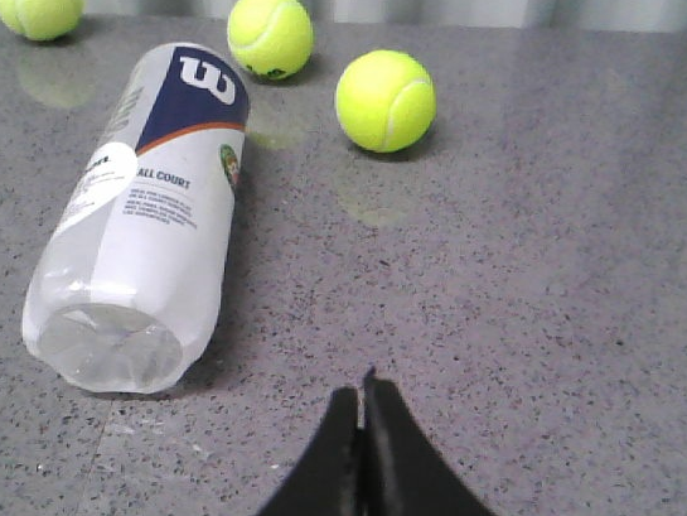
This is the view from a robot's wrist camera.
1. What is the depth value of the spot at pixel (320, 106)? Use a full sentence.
The camera is separated from the spot at pixel (320, 106) by 483 mm.
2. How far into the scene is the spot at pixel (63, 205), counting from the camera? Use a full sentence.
Looking through the camera, the spot at pixel (63, 205) is about 378 mm away.
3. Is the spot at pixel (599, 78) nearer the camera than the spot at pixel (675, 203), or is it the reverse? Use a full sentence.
Comparing the spot at pixel (599, 78) and the spot at pixel (675, 203), the smaller distance from the camera belongs to the spot at pixel (675, 203).
